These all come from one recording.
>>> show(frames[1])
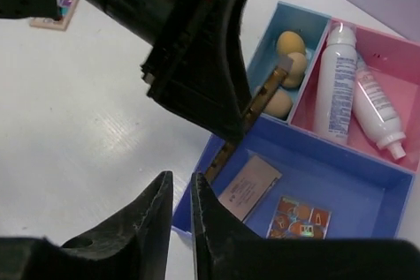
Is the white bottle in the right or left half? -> right
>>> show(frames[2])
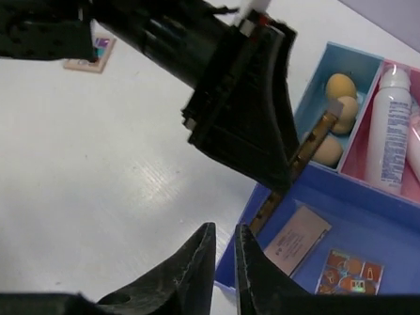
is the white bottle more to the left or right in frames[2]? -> right
